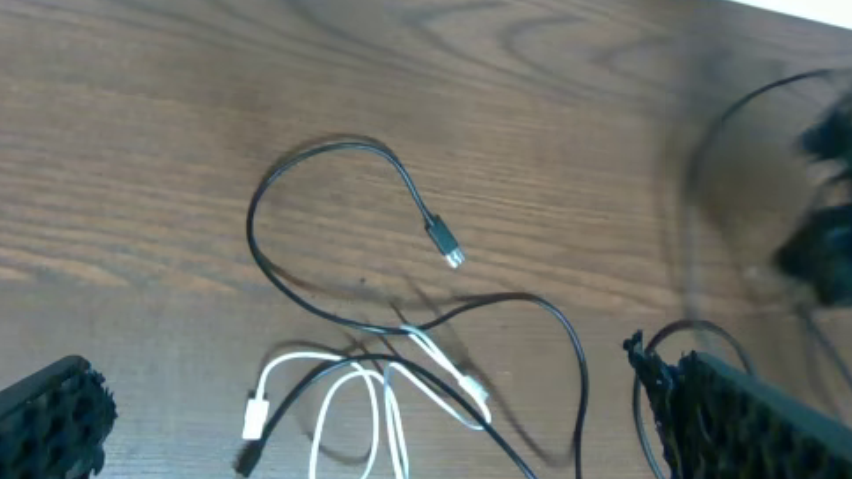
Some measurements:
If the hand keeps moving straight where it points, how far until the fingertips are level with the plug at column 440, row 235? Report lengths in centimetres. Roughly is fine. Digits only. 33
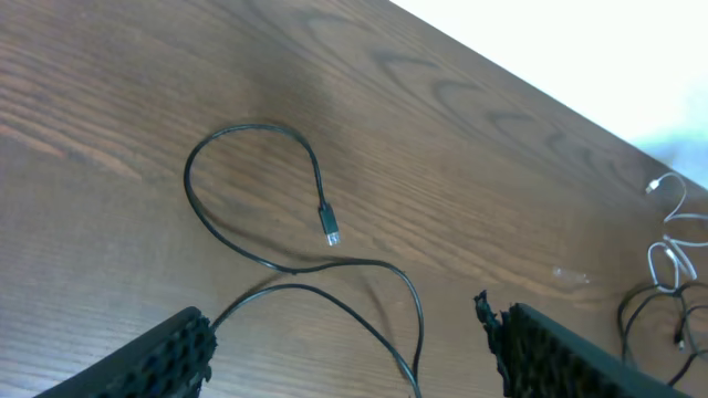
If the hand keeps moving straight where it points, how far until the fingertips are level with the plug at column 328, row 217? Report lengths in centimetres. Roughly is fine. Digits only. 28
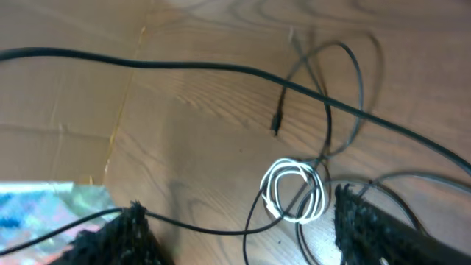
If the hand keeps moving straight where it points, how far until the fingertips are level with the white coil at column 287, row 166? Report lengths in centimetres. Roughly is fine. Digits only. 26
